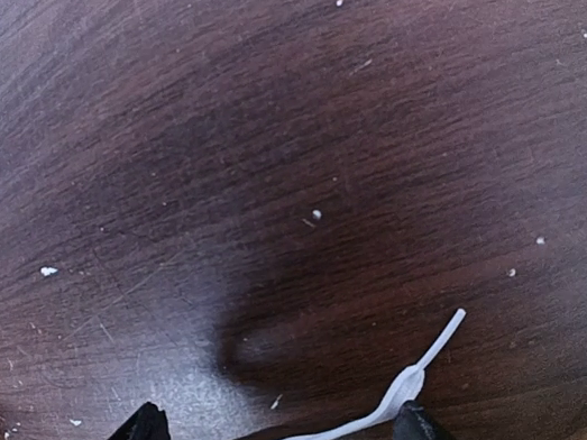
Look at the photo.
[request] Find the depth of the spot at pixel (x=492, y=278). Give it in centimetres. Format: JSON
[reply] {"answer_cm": 9.2}
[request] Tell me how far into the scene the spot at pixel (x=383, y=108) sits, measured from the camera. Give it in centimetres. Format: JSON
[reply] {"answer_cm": 9.5}
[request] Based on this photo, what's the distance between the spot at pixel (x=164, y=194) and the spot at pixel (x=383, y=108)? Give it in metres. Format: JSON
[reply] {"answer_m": 0.067}
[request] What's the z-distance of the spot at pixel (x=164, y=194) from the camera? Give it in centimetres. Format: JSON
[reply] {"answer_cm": 10.8}
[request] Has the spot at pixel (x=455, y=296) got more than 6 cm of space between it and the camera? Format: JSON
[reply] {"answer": true}
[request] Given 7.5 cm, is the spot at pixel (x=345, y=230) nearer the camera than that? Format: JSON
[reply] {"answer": false}
